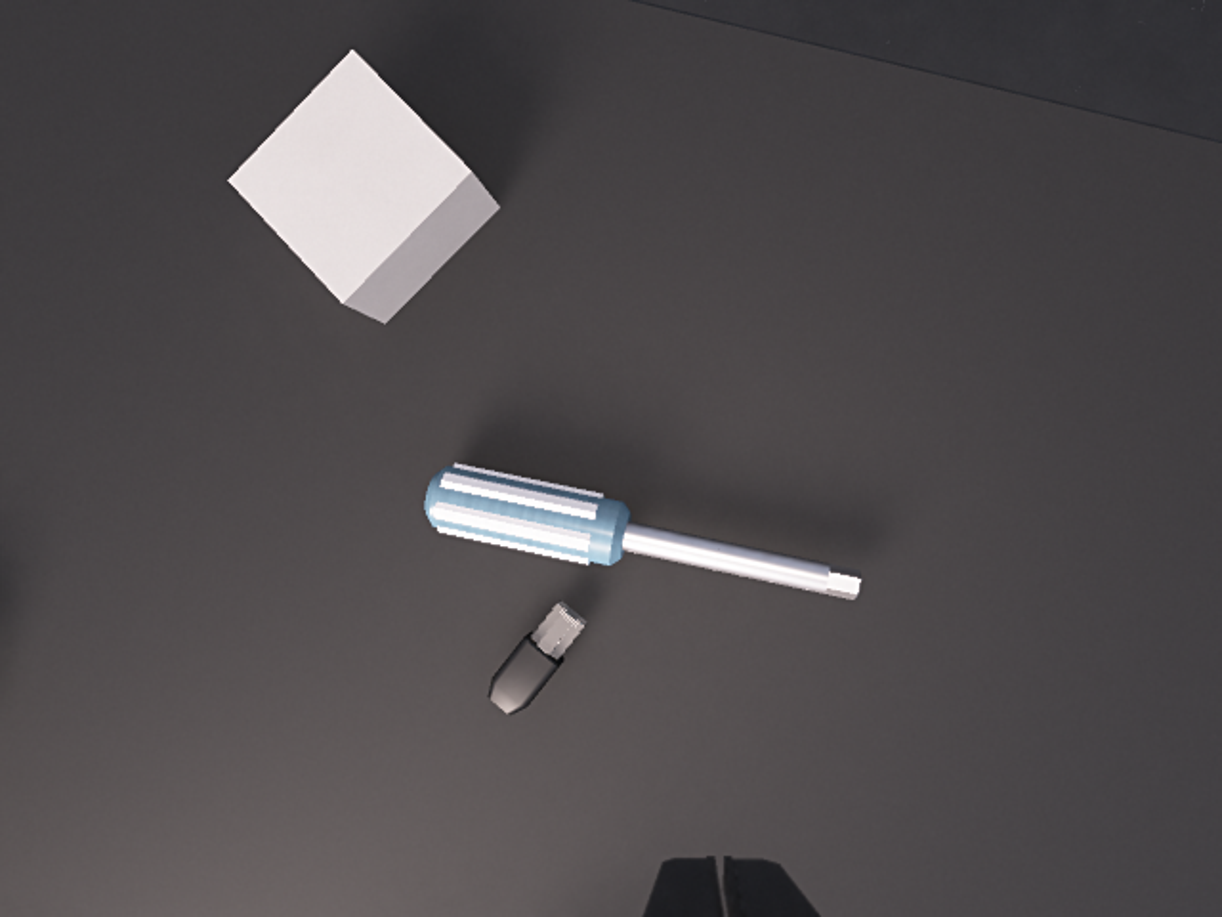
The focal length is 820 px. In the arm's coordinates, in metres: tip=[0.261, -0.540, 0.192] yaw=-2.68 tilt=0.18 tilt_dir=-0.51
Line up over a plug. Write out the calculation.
Plug: pixel (535, 660)
Spot straight below the gripper: (716, 615)
Gap right in the picture ≈ -0.059 m
Gap up in the picture ≈ -0.014 m
Picture right, in the arm's axes = (cos(yaw), sin(yaw)) = (cos(-2.68), sin(-2.68)) = (-0.895, -0.445)
Picture up, in the arm's axes = (-sin(yaw), cos(yaw)) = (0.445, -0.895)
Move = gap right × picture right + gap up × picture up = -0.059 × (-0.895, -0.445) + (-0.014) × (0.445, -0.895) = (0.047, 0.039) m
New position = tip + move = (0.261, -0.540) + (0.047, 0.039) = (0.308, -0.501) m
Length of the move = √(0.047² + 0.039²) = 0.061 m
Lined up before the move (within 0.02 m)? 0.061 ≥ 0.02, so no
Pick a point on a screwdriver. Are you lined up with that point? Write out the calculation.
Screwdriver: pixel (602, 530)
Spot straight below the gripper: (716, 615)
Gap right in the picture ≈ -0.036 m
Gap up in the picture ≈ 0.029 m
Picture right, in the arm's axes = (cos(yaw), sin(yaw)) = (cos(-2.68), sin(-2.68)) = (-0.895, -0.445)
Picture up, in the arm's axes = (-sin(yaw), cos(yaw)) = (0.445, -0.895)
Move = gap right × picture right + gap up × picture up = -0.036 × (-0.895, -0.445) + 0.029 × (0.445, -0.895) = (0.045, -0.010) m
New position = tip + move = (0.261, -0.540) + (0.045, -0.010) = (0.306, -0.550) m
Length of the move = √(0.045² + (-0.010)²) = 0.046 m
Lined up (within 0.02 m)? 0.046 ≥ 0.02, so no
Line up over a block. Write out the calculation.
Block: pixel (363, 191)
Spot straight below the gripper: (716, 615)
Gap right in the picture ≈ -0.110 m
Gap up in the picture ≈ 0.135 m
Picture right, in the arm's axes = (cos(yaw), sin(yaw)) = (cos(-2.68), sin(-2.68)) = (-0.895, -0.445)
Picture up, in the arm's axes = (-sin(yaw), cos(yaw)) = (0.445, -0.895)
Move = gap right × picture right + gap up × picture up = -0.110 × (-0.895, -0.445) + 0.135 × (0.445, -0.895) = (0.159, -0.072) m
New position = tip + move = (0.261, -0.540) + (0.159, -0.072) = (0.420, -0.612) m
Length of the move = √(0.159² + (-0.072)²) = 0.175 m
Lined up before the move (within 0.02 m)? 0.175 ≥ 0.02, so no
